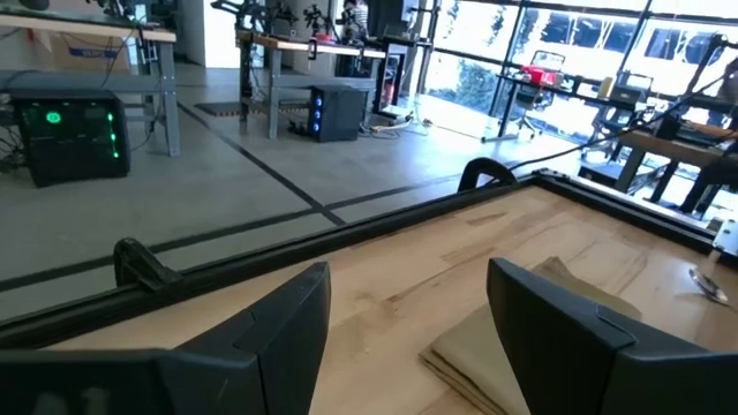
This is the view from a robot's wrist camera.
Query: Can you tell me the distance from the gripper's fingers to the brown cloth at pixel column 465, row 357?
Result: roughly 0.22 meters
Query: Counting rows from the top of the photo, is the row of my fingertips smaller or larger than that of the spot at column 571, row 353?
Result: smaller
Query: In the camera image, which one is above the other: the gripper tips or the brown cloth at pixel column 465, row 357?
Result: the gripper tips
